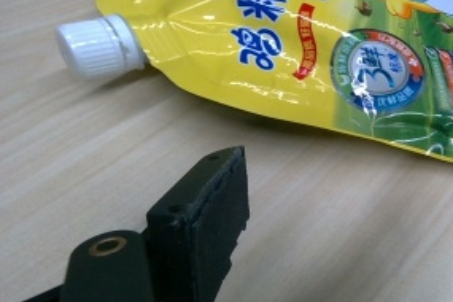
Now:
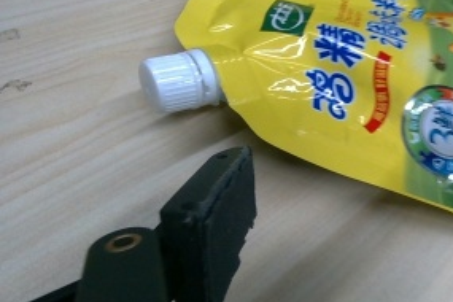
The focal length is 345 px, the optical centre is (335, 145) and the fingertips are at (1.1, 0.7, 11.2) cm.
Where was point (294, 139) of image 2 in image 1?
[220, 89]
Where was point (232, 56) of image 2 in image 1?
[153, 21]
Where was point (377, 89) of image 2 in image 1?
[302, 39]
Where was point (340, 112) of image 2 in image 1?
[268, 63]
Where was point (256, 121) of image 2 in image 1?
[180, 76]
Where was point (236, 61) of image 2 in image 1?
[157, 25]
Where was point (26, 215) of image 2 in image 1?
out of view
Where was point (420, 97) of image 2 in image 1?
[346, 41]
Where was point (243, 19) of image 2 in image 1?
out of view
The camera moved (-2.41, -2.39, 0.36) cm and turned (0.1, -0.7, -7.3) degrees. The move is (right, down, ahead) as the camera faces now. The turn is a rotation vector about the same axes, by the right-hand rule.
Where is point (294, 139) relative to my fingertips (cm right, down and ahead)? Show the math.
In image 1: (220, 89)
Lens distortion: small
Without the rotation = (220, 89) rotated by (-0.1, 0.7, 7.3) degrees = (233, 76)
Shift in y = 76 - 139 = -63 px
Pixels from centre = 76 - 145 = -69 px
Depth = (focal length * move down - pixels from centre * move ahead) / shift = (345 * (-2.39) - (-69) * 0.36) / (-63) = (-824.55 - (-24.84)) / (-63) = -799.71 / (-63) = 12.7 cm
Right of the camera = (x - centre x) * depth / focal length = (294 - 335) * 12.7 / 345 = -1.5 cm
Down from the camera = (y - centre y) * depth / focal length = (139 - 145) * 12.7 / 345 = -0.2 cm
From the fingertips = (right, down, depth) - fingertips = (-1.5, -0.2, 12.7) - (1.1, 0.7, 11.2) = (-2.6, -0.9, 1.5) cm
Is that point where the fingertips would close? no
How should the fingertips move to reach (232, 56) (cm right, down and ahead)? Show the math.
In image 1: (153, 21)
Lens distortion: small
Without the rotation = (153, 21) rotated by (-0.1, 0.7, 7.3) degrees = (175, 1)
Shift in x = 175 - 232 = -57 px
Pixels from centre = 175 - 335 = -160 px
Depth = (focal length * move right - pixels from centre * move ahead) / shift = (345 * (-2.41) - (-160) * 0.36) / (-57) = (-831.45 - (-57.6)) / (-57) = -773.85 / (-57) = 13.6 cm
Right of the camera = (x - centre x) * depth / focal length = (232 - 335) * 13.6 / 345 = -4.1 cm
Down from the camera = (y - centre y) * depth / focal length = (56 - 145) * 13.6 / 345 = -3.5 cm
From the fingertips = (right, down, depth) - fingertips = (-4.1, -3.5, 13.6) - (1.1, 0.7, 11.2) = (-5.2, -4.2, 2.4) cm
Is that point where the fingertips would close? no
